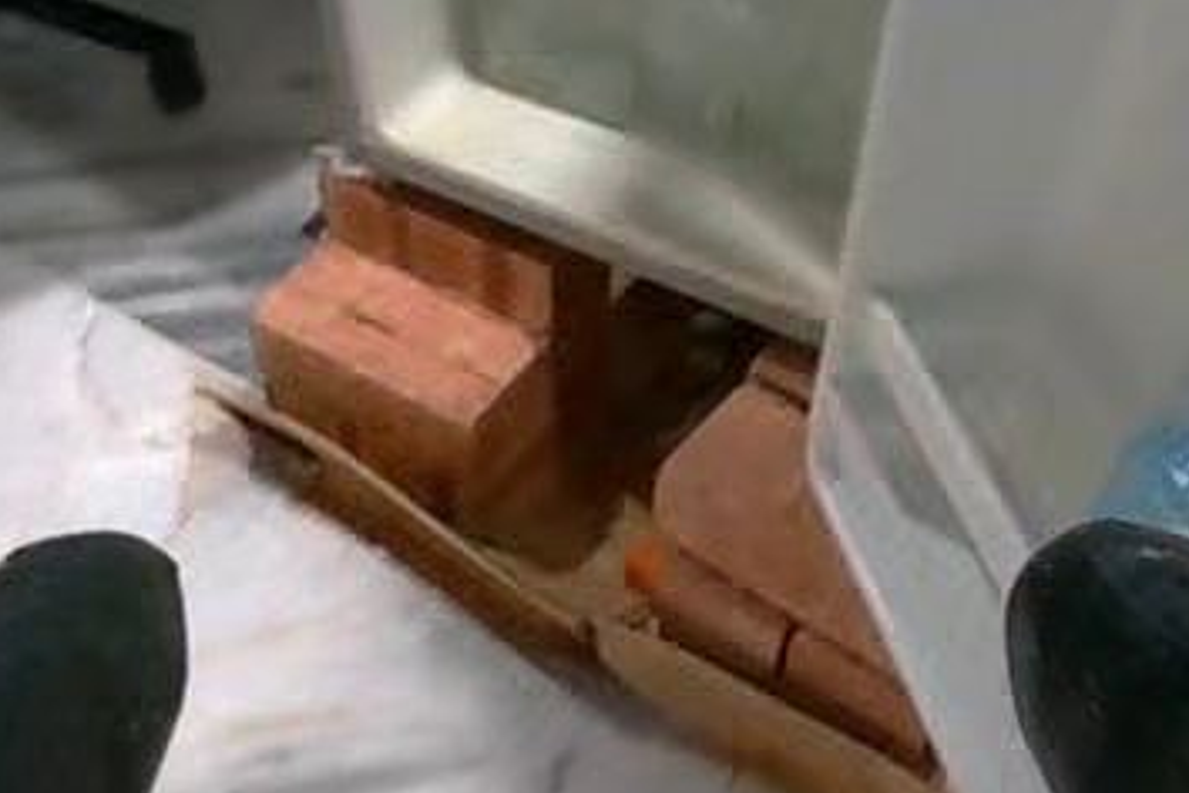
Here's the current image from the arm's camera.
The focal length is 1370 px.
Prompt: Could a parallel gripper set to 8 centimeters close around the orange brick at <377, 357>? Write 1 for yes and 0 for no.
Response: 0

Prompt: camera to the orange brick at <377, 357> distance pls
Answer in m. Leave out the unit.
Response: 0.928

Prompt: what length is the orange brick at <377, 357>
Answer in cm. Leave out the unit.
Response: 21.3

